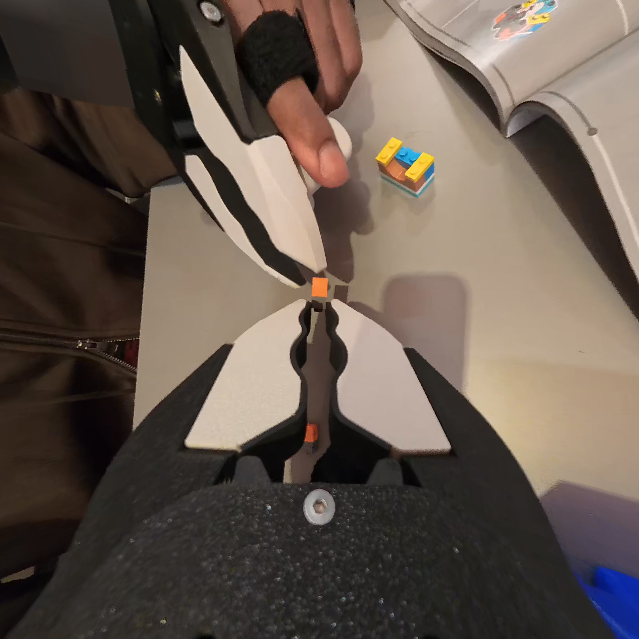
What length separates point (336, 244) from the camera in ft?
0.648

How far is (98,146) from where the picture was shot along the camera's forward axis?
253 mm

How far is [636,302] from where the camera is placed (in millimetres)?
127

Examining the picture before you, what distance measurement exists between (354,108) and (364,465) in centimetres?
24.6

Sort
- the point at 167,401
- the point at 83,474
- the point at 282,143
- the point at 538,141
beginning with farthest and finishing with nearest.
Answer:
the point at 83,474, the point at 538,141, the point at 282,143, the point at 167,401

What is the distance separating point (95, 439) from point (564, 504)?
35.0 cm

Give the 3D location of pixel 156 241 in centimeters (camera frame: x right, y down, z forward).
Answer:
(-17.2, -8.2, 28.4)

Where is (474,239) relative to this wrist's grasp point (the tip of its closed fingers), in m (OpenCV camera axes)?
(0.093, -0.040, 0.016)

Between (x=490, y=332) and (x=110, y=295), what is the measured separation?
33.7cm

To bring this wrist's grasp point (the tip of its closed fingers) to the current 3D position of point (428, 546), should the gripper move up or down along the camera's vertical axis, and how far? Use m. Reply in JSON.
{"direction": "down", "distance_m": 0.047}

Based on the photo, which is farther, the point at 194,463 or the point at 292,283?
the point at 292,283

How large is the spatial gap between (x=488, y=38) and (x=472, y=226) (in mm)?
106

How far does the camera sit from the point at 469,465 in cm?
6.2

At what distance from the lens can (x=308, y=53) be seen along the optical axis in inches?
3.97

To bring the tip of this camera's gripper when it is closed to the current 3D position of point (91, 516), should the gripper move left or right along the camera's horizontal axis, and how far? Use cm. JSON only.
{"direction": "left", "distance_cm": 4.3}

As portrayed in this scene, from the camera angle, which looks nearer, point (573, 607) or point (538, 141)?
point (573, 607)

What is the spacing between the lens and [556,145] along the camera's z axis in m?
0.150

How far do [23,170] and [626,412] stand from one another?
1.455ft

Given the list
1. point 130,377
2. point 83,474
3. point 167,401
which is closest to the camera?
point 167,401

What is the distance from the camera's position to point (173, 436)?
0.065m

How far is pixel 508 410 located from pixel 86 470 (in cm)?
33.9

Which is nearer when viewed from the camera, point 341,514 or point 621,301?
point 341,514

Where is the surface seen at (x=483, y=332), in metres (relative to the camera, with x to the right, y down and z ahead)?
(0.092, 0.007, 0.151)

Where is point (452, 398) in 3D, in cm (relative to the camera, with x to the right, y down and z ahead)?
(3.8, 2.3, 7.8)

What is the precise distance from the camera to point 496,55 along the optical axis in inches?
5.84

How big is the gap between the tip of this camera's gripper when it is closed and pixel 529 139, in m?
0.156

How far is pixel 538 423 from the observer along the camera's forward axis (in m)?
0.135
